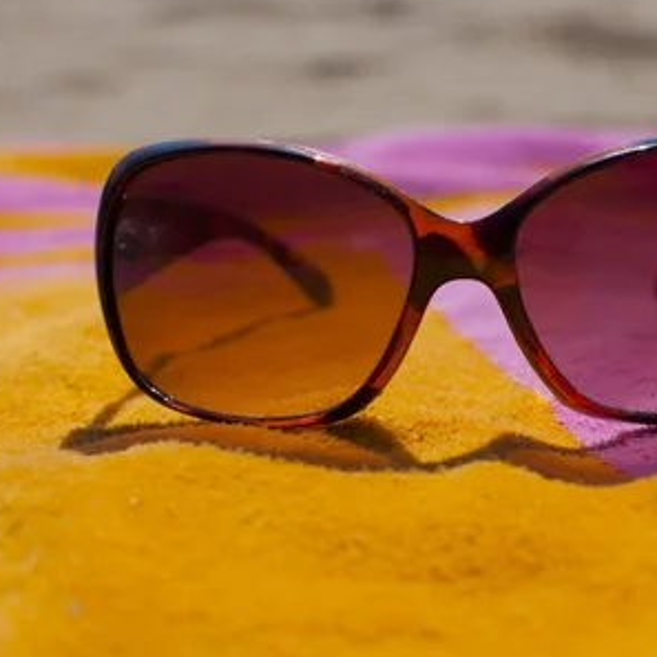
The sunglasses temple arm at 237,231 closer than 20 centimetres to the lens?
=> no
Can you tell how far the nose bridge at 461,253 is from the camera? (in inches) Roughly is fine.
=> 17 inches
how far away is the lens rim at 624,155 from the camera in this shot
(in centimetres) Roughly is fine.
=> 42 centimetres
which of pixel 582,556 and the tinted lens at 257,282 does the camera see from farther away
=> the tinted lens at 257,282
